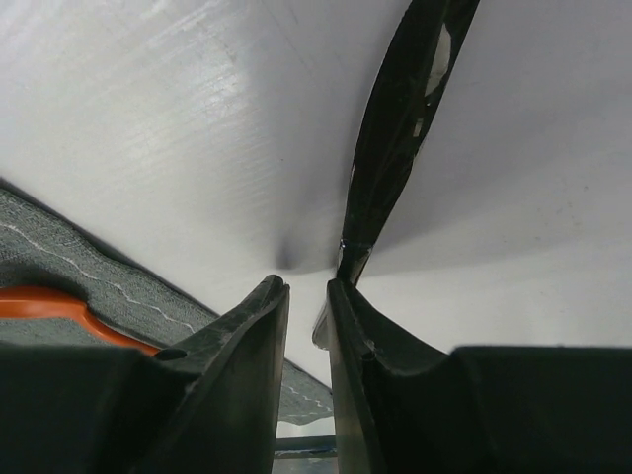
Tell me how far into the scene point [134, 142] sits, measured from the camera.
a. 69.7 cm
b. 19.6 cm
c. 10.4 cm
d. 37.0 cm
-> c
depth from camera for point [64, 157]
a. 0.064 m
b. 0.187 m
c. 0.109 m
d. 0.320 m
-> c
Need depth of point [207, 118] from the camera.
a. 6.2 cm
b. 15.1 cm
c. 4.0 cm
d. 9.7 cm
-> d
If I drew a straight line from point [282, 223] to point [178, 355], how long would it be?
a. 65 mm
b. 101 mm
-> a
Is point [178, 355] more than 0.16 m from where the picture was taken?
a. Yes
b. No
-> b
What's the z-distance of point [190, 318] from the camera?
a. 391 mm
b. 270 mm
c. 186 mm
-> c
